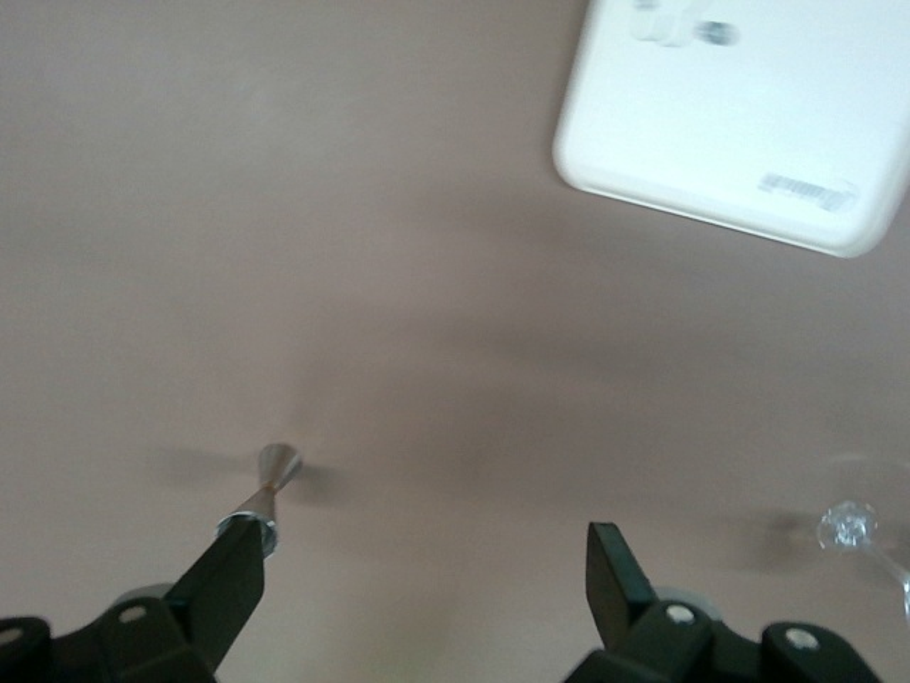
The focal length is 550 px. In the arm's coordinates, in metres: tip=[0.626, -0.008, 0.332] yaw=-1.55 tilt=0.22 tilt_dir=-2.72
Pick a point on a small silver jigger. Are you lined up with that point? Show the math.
Small silver jigger: pixel (272, 480)
Going straight down, the gripper lands at: (413, 307)
Gap right in the picture ≈ -0.139 m
Gap up in the picture ≈ -0.159 m
Picture right, in the arm's axes = (cos(yaw), sin(yaw)) = (cos(-1.55), sin(-1.55)) = (0.021, -1.000)
Picture up, in the arm's axes = (-sin(yaw), cos(yaw)) = (1.000, 0.021)
Move = gap right × picture right + gap up × picture up = -0.139 × (0.021, -1.000) + (-0.159) × (1.000, 0.021) = (-0.162, 0.136) m
Goal = tip + move = (0.626, -0.008) + (-0.162, 0.136) = (0.464, 0.128) m
Length of the move = √((-0.162)² + 0.136²) = 0.212 m
Lined up (within 0.02 m)? 0.212 ≥ 0.02, so no
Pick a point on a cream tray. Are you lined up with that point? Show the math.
Cream tray: pixel (711, 128)
Going straight down, the gripper lands at: (413, 307)
Gap right in the picture ≈ 0.253 m
Gap up in the picture ≈ 0.146 m
Picture right, in the arm's axes = (cos(yaw), sin(yaw)) = (cos(-1.55), sin(-1.55)) = (0.021, -1.000)
Picture up, in the arm's axes = (-sin(yaw), cos(yaw)) = (1.000, 0.021)
Move = gap right × picture right + gap up × picture up = 0.253 × (0.021, -1.000) + 0.146 × (1.000, 0.021) = (0.151, -0.250) m
Goal = tip + move = (0.626, -0.008) + (0.151, -0.250) = (0.777, -0.258) m
Length of the move = √(0.151² + (-0.250)²) = 0.292 m
Lined up (within 0.02 m)? 0.292 ≥ 0.02, so no
